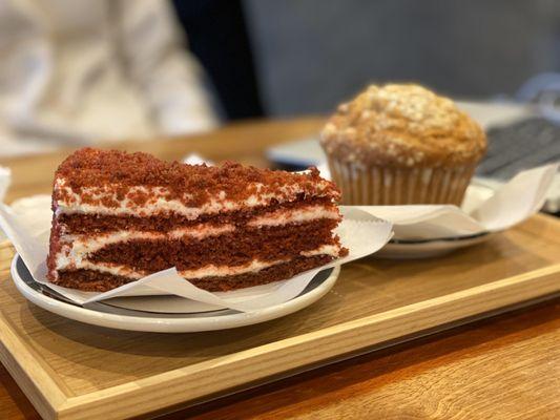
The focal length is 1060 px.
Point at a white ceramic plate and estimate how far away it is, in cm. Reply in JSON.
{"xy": [165, 320], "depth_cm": 44.9}
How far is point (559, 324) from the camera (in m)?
0.525
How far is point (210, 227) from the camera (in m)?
0.501
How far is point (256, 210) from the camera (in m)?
0.506
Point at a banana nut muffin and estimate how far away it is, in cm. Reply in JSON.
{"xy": [402, 147], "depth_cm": 60.3}
